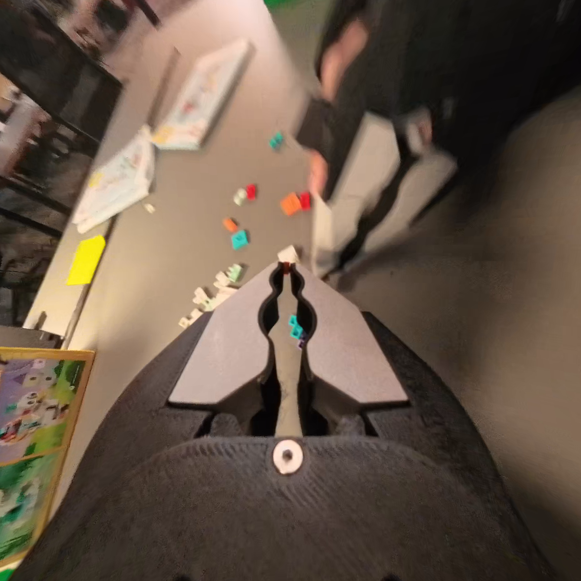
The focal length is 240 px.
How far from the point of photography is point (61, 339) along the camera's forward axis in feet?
1.19

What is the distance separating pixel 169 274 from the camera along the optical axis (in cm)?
28.7

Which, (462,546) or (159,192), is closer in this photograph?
(462,546)

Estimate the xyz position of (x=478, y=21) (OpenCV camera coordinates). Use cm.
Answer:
(6.5, -9.3, 8.4)

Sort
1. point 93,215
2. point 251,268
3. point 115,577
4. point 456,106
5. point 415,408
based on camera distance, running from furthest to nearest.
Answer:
point 93,215
point 251,268
point 456,106
point 415,408
point 115,577

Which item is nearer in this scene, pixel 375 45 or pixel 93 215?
pixel 375 45

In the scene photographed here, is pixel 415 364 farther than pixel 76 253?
No

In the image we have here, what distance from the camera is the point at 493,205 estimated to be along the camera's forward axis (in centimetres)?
15.8

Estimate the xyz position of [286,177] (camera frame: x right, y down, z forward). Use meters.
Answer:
(-0.004, -0.115, 0.248)

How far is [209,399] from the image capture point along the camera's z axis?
6.4 cm

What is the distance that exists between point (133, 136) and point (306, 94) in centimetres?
36.4

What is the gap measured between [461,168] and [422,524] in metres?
0.16

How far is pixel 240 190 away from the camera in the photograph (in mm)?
266

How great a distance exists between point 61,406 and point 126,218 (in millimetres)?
260

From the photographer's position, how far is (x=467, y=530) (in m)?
0.04

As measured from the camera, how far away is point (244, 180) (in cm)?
27.6

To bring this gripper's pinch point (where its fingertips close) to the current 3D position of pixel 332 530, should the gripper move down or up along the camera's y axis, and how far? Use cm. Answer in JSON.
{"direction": "down", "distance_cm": 5.6}

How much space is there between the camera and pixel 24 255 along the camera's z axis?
282.9 cm

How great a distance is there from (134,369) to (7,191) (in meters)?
6.29

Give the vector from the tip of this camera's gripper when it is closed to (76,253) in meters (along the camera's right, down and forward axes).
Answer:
(-0.364, -0.048, 0.262)

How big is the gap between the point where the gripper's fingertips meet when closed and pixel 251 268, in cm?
9.1

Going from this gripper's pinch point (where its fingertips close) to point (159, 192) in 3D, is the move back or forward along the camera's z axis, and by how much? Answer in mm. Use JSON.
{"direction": "forward", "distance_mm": 199}

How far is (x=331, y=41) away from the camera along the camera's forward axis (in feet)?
0.41

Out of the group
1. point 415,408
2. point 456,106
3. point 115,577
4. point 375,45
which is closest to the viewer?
point 115,577

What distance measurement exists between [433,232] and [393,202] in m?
0.05

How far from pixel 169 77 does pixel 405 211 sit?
1.820 feet

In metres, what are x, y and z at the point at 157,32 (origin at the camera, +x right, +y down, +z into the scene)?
(-0.304, -0.589, 0.556)
